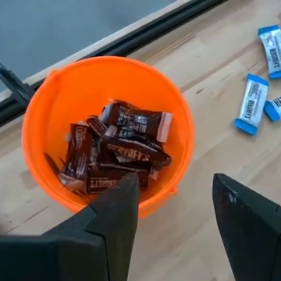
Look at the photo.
how far left-right is the orange cup located at 37,117 relative to the hand
Answer:
11.8 cm left
In the direction the gripper is pointing, how far off is the orange cup located at 37,117?
Answer:
12.7 cm
